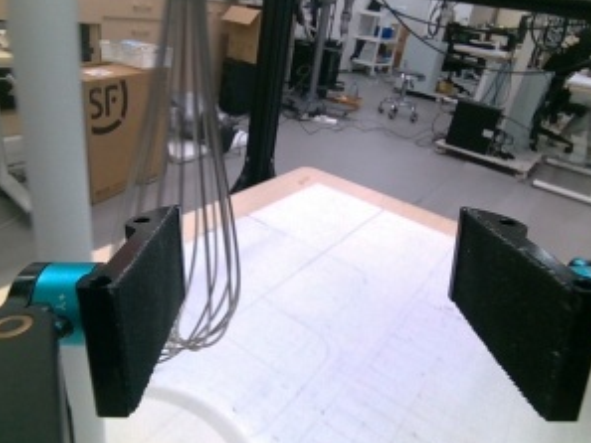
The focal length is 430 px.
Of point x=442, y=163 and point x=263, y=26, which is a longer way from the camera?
point x=442, y=163
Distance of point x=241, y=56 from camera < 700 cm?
Yes
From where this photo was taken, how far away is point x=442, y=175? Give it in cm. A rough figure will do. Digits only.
298
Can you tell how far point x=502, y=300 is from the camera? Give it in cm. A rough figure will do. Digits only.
9
